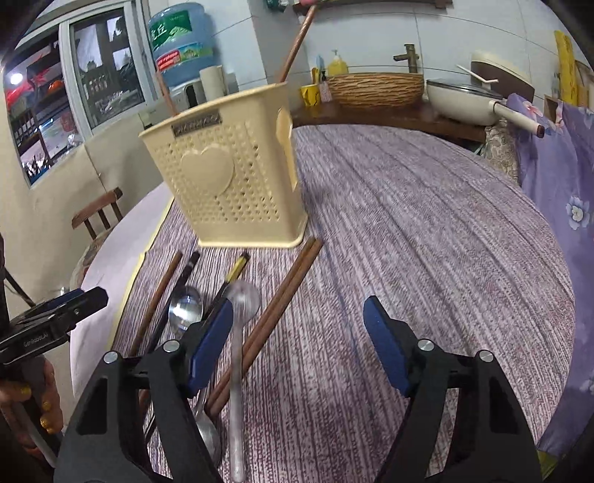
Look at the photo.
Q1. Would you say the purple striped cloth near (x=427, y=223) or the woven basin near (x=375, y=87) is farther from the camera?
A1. Probably the woven basin.

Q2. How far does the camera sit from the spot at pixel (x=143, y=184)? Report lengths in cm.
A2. It's 86.0 cm away.

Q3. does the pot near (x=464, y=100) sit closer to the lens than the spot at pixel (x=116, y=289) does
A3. no

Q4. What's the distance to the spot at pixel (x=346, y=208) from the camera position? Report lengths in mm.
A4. I'd estimate 271 mm.

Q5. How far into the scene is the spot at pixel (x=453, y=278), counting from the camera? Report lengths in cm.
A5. The camera is 16.8 cm from the spot at pixel (x=453, y=278).

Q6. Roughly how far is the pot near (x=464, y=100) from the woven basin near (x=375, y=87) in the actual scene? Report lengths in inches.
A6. Roughly 11.5 in in a straight line.

